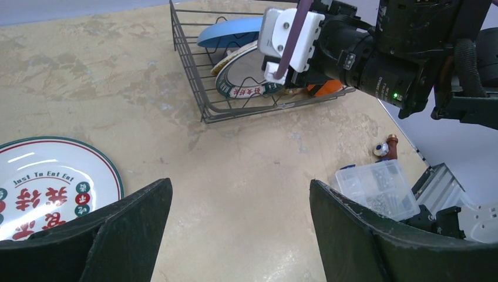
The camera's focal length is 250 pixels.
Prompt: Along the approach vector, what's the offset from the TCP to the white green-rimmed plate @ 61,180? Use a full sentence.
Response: To be level with the white green-rimmed plate @ 61,180, the gripper must still advance 123 millimeters.

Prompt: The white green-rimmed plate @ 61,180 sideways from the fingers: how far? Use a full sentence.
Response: For the fingers to line up with the white green-rimmed plate @ 61,180, the hand should shift 274 millimeters left.

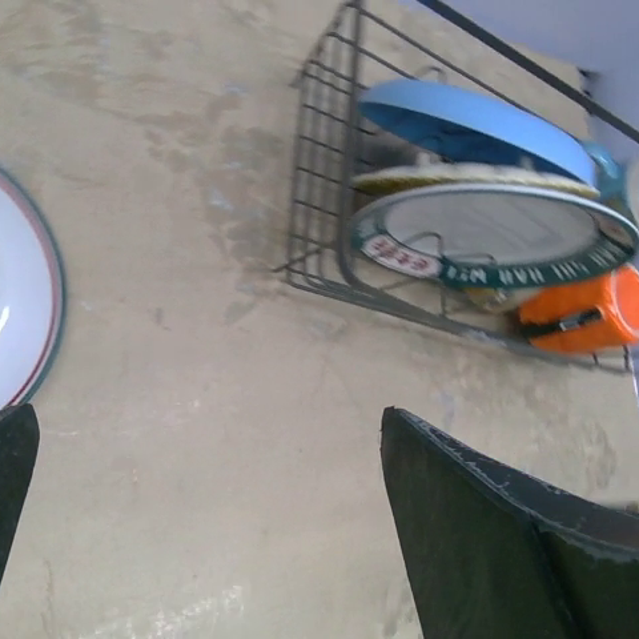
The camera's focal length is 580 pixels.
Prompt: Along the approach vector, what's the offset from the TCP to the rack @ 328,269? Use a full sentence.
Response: To be level with the rack, the gripper must still advance 286 millimeters.

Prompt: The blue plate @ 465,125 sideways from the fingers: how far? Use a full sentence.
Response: For the fingers to line up with the blue plate @ 465,125, the hand should shift 160 millimeters right.

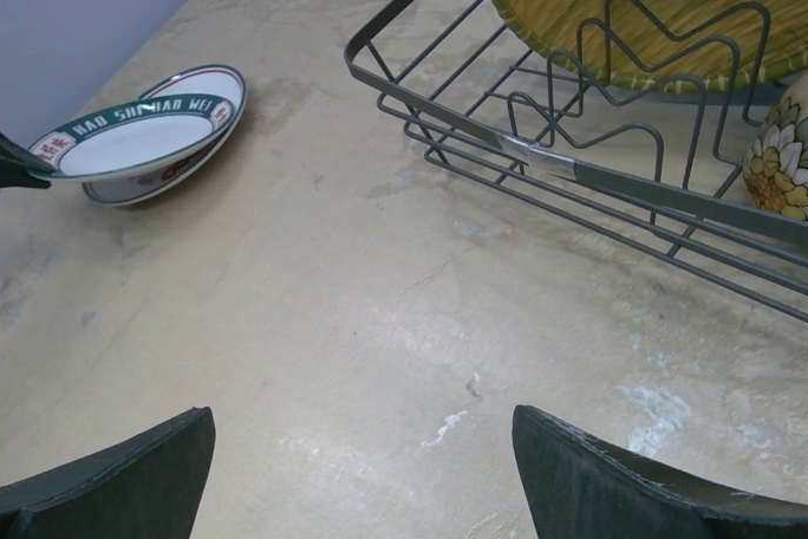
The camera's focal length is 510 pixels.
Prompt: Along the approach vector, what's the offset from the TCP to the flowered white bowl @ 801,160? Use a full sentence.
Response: To be level with the flowered white bowl, the gripper must still advance 111 millimeters.

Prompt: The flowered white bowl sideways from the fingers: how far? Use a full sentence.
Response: For the fingers to line up with the flowered white bowl, the hand should shift 189 millimeters right.

